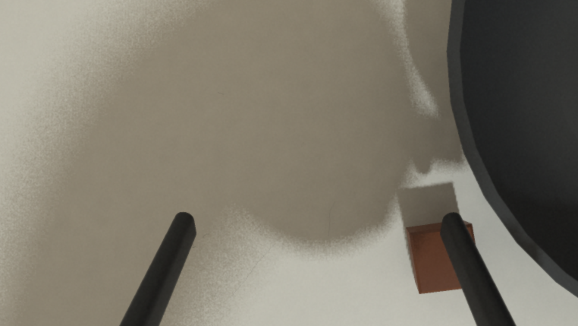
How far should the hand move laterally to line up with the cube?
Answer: 3.4 cm to the right, roughly.
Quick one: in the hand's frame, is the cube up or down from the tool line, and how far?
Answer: You need 1.5 cm down.
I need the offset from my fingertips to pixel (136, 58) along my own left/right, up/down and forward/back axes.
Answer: Estimate: 7.0 cm to the left, 2.8 cm up and 6.9 cm forward.
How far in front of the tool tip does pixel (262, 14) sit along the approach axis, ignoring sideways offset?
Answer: Pixel (262, 14): 7.0 cm.
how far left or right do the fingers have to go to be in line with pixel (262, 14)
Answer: About 2.0 cm to the left, I think.
